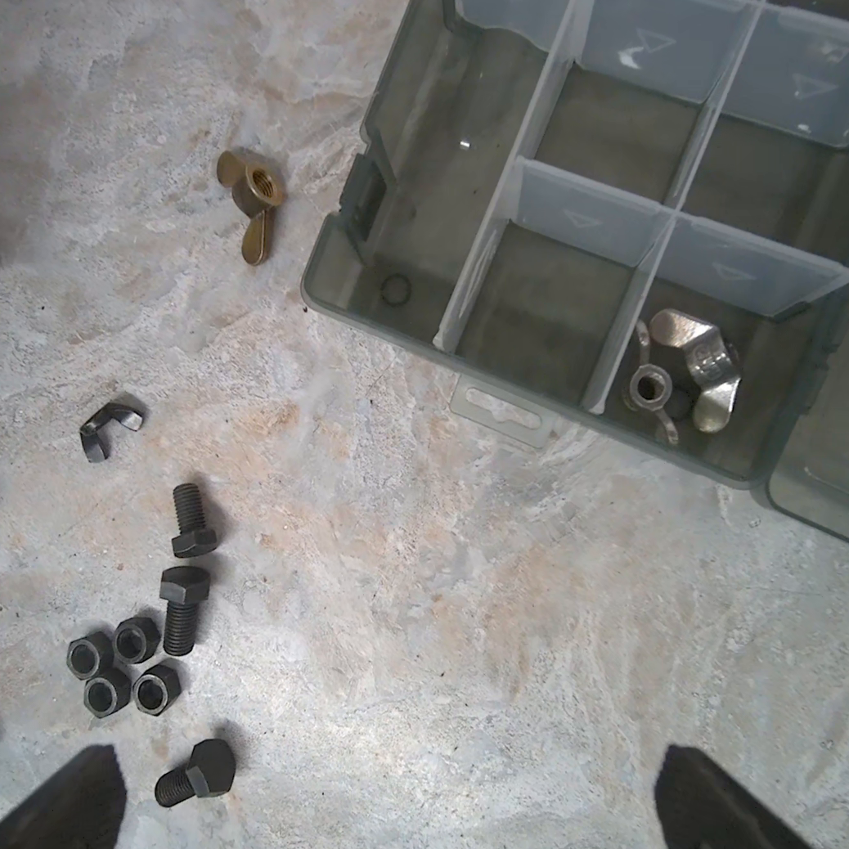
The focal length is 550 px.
Operator: How much more forward travel do the fingers need to be level with the brass wing nut at 258,186? (Unit: cm) Return JSON.
Robot: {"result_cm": 24.4}
Operator: Is the brass wing nut at 258,186 left or right of the gripper, and by how much? (Unit: cm) Return JSON. Count right as positive.
Robot: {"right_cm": -6.2}
Operator: In the wrist image, what vertical offset does the brass wing nut at 258,186 have from the end effector's pointing axis? (Unit: cm) Return JSON. Count up as positive.
Robot: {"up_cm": 7.8}
